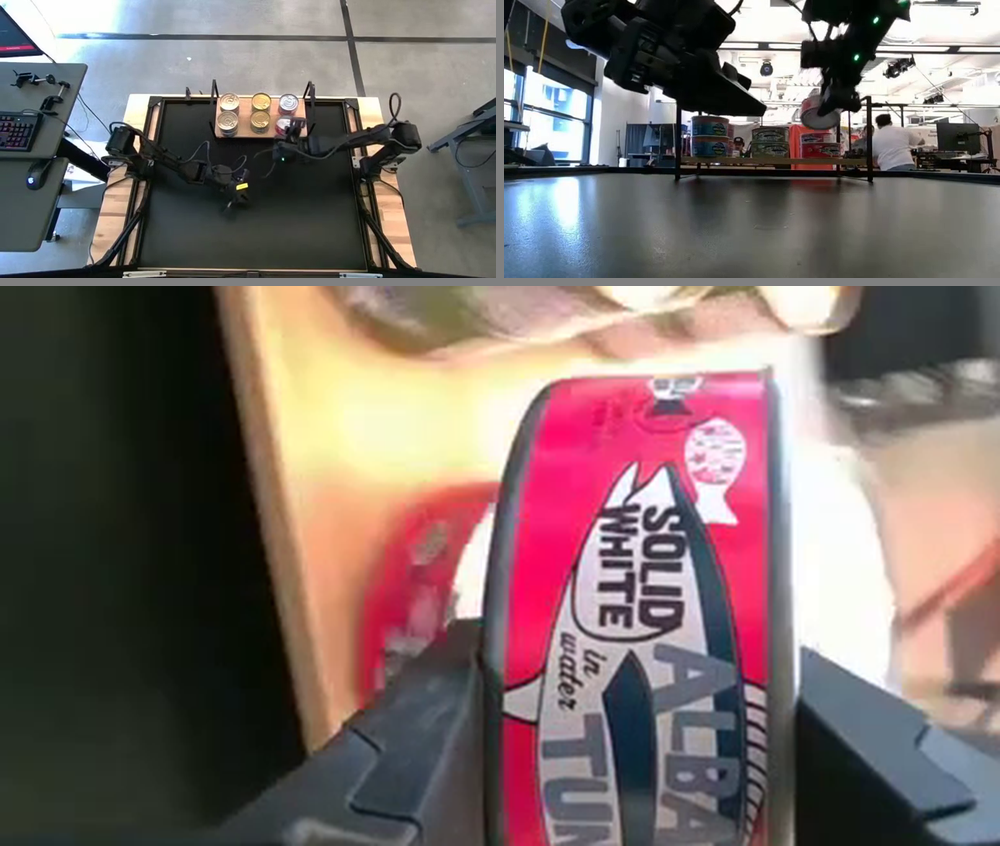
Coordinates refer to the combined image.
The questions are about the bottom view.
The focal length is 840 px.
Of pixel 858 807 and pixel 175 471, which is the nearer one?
pixel 858 807

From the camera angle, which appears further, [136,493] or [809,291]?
[809,291]

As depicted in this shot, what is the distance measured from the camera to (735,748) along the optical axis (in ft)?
0.27

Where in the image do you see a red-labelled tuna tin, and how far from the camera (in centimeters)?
[638, 669], 8.3 centimeters

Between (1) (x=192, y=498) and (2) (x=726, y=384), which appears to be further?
(1) (x=192, y=498)

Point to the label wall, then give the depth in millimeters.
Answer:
(633, 569), 85 millimeters

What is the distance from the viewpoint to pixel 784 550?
0.08m

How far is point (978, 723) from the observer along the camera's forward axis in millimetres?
3365

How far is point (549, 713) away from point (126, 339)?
16.5cm

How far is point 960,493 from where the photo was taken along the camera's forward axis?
346.6cm

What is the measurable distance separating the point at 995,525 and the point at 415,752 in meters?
4.43

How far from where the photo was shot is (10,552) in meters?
0.18

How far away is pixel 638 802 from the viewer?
0.08 metres

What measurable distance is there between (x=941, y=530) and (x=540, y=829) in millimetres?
3632

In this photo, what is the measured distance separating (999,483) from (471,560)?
443.5 cm

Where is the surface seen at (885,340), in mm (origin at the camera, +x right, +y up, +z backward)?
(1181, 688, -2481)

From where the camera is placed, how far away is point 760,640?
3.21 inches

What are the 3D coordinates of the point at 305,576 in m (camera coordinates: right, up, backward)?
(-0.042, -0.002, -0.189)

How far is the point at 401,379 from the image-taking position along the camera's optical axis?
0.21 metres
